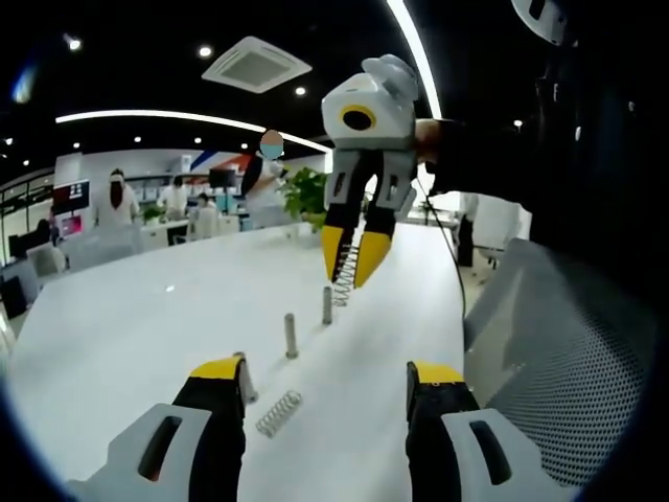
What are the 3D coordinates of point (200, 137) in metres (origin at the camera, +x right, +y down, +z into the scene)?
(-3.008, -2.793, 3.855)

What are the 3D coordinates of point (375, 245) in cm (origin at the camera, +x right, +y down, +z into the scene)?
(3.5, -1.2, 17.5)

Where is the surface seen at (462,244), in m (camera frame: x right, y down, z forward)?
(2.184, -0.258, 3.242)

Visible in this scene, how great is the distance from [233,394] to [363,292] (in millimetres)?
403

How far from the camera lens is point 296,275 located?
564 mm

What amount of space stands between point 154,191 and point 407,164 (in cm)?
516.5

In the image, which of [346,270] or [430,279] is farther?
[430,279]

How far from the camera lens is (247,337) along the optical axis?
290 mm

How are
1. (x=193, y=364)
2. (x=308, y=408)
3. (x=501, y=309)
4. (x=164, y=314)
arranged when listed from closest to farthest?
(x=308, y=408)
(x=193, y=364)
(x=501, y=309)
(x=164, y=314)

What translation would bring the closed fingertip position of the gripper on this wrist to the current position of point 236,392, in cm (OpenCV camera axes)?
(-4.3, -0.3, -4.1)

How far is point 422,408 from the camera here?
0.220ft

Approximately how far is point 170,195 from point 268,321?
160.39 inches

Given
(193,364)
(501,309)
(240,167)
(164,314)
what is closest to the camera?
(193,364)

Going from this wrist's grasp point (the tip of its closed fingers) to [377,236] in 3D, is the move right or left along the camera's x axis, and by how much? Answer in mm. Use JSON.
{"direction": "right", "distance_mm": 34}

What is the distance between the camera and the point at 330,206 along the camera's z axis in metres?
0.199

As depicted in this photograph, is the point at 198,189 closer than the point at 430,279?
No

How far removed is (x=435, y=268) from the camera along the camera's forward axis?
25.24 inches

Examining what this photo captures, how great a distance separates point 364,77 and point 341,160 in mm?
87

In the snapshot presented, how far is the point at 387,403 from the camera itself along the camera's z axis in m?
0.182

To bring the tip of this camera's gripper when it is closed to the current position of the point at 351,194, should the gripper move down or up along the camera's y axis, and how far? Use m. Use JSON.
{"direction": "up", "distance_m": 0.118}

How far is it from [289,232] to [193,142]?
4.818 meters

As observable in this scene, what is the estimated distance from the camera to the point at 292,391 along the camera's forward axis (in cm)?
19.8

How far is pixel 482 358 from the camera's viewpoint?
0.731ft

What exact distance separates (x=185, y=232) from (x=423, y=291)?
3.511 meters

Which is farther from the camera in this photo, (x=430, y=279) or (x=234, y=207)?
(x=234, y=207)

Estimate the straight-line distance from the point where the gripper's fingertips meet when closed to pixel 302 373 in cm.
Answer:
13.6

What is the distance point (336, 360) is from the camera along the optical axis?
0.253 m
